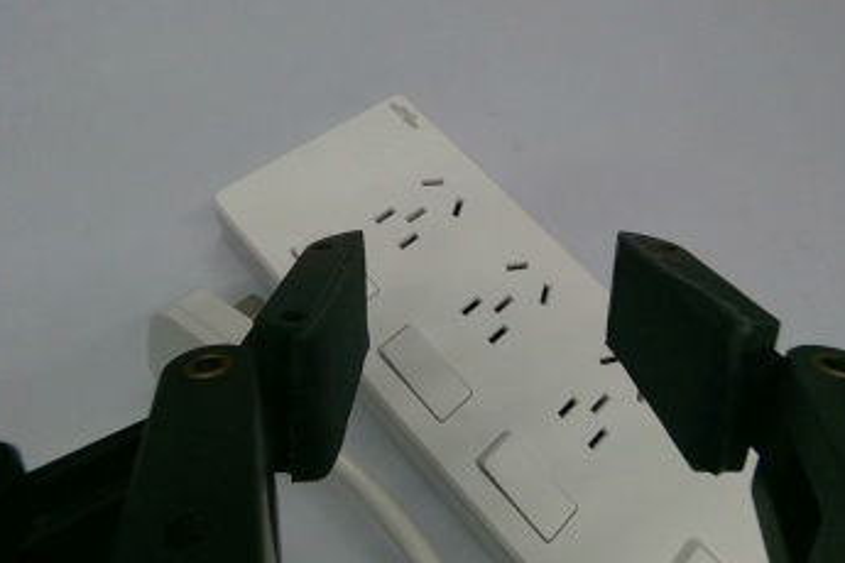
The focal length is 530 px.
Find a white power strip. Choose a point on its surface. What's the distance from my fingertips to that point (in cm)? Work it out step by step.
Where the fingertips would meet: pixel (498, 304), depth ≈ 11.4 cm
White power strip: pixel (500, 395), depth ≈ 16.2 cm
Forward = object depth - fingertip depth = 16.2 - 11.4 = 4.8 cm
Right of the fingertips ≈ 0.5 cm
Down from the fingertips ≈ 3.1 cm
Straight-line distance = √(forward² + right² + down²) = √(4.8² + 0.5² + 3.1²) = 5.7 cm
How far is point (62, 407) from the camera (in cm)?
16.3
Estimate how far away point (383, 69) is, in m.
0.25
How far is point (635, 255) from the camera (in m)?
0.10
